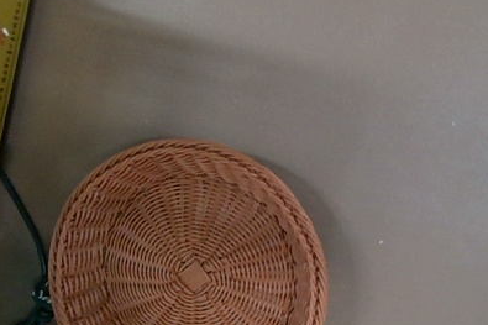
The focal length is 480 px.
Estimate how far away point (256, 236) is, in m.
0.51
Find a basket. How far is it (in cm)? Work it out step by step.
Location: (188, 270)
Edge pixels: (50, 280), (326, 280)
Size in the image = 326 - 50 = 276 px
True size: about 29.0 cm
Distance = focal length * true size / size in the image = 480 * 29.0 / 276 = 50.4 cm
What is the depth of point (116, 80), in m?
0.52
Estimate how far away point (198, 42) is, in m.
0.51
